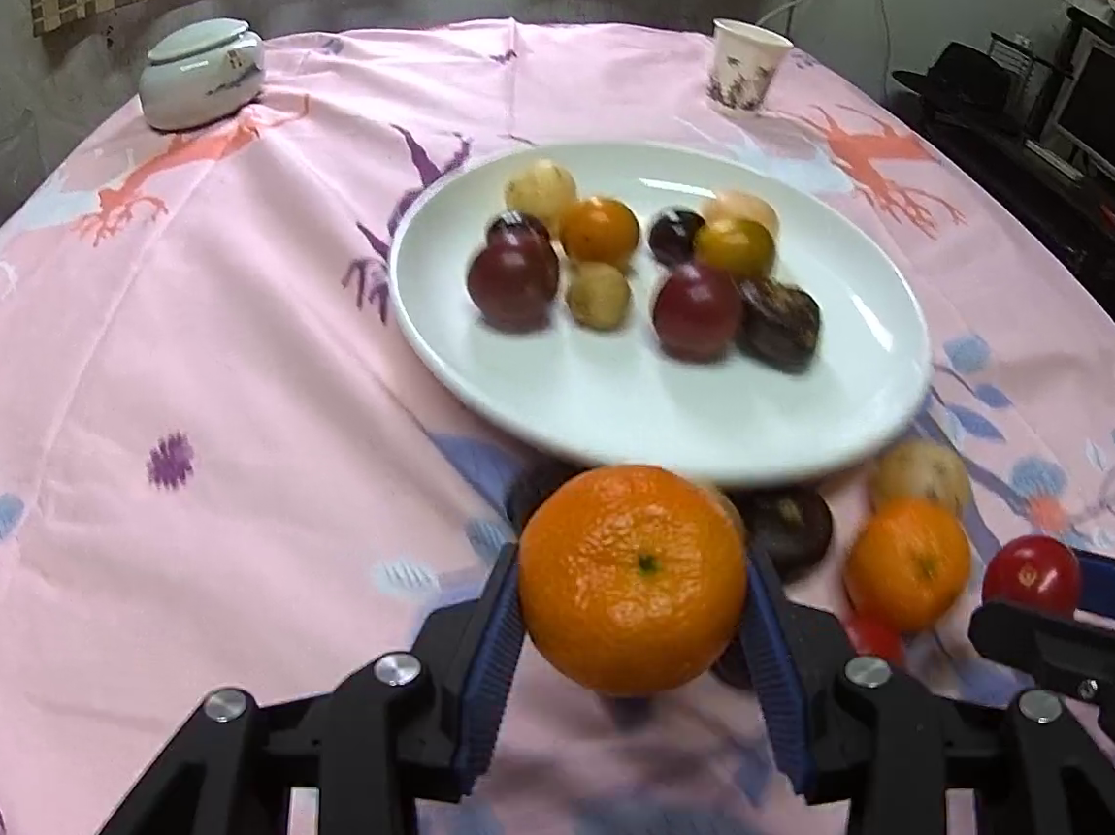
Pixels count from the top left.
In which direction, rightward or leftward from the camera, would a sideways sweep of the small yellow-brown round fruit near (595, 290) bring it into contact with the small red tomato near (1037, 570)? rightward
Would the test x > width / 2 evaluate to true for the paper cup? yes
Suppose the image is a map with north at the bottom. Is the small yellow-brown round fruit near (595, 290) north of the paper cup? yes
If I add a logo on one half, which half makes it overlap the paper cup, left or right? right
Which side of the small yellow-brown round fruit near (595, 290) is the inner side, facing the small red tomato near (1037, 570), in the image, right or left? right
